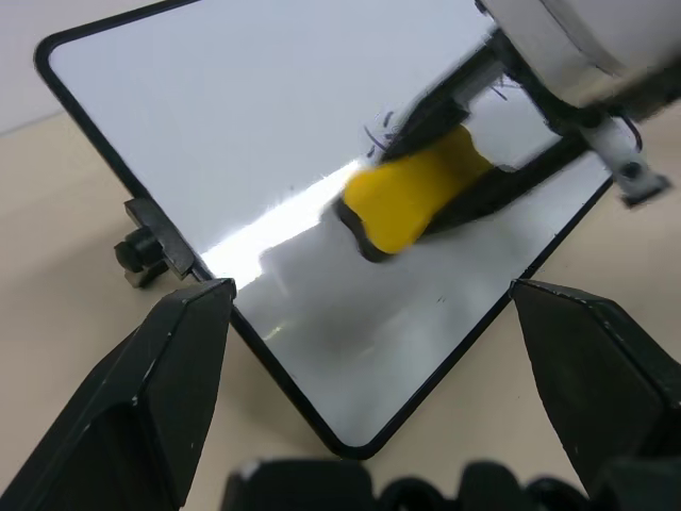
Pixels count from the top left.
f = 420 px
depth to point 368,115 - 0.189 metres.
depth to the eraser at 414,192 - 0.173 metres.
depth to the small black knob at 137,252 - 0.135 metres.
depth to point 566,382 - 0.082 metres.
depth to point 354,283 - 0.167 metres.
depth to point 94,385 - 0.061 metres.
